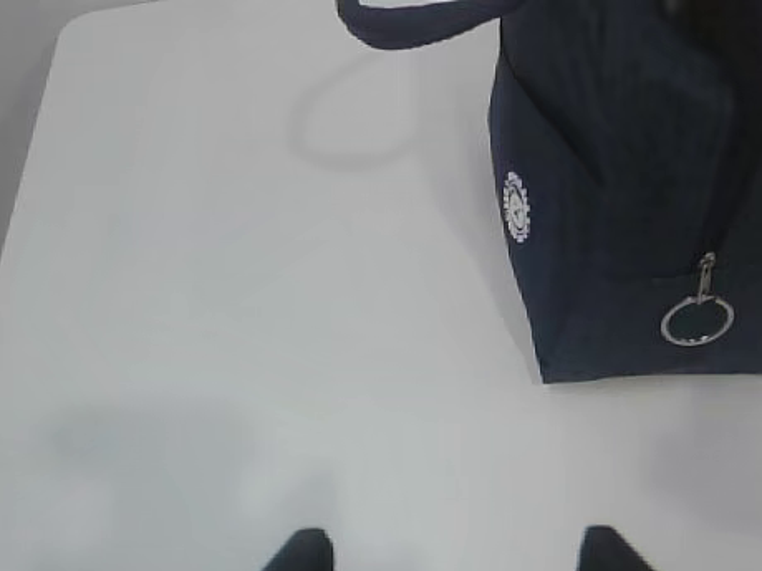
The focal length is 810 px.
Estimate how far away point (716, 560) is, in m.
0.350
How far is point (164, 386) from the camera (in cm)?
43.4
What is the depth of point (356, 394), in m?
0.419
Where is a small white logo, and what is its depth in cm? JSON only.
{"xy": [516, 197], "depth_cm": 40.0}
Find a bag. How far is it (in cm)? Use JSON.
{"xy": [678, 144], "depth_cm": 29.6}
